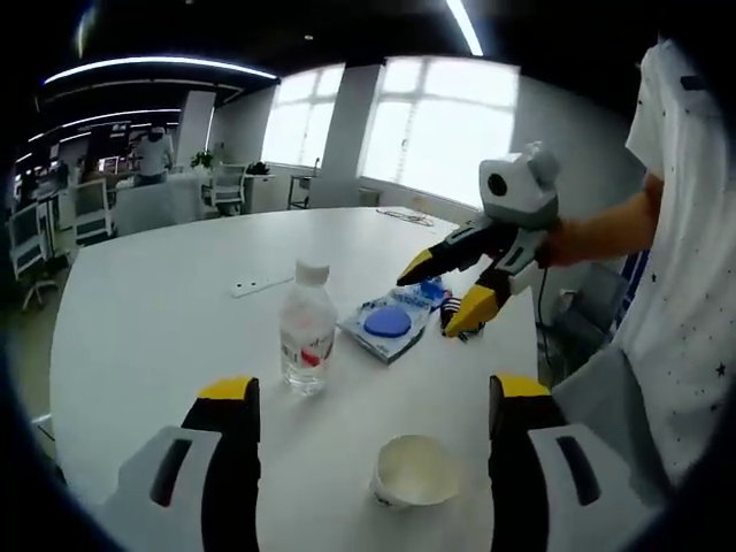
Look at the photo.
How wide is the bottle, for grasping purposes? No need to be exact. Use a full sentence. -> The width across the bottle works out to 57 mm.
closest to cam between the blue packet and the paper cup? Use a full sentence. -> Of the blue packet and the paper cup, the lower depth value goes to the paper cup.
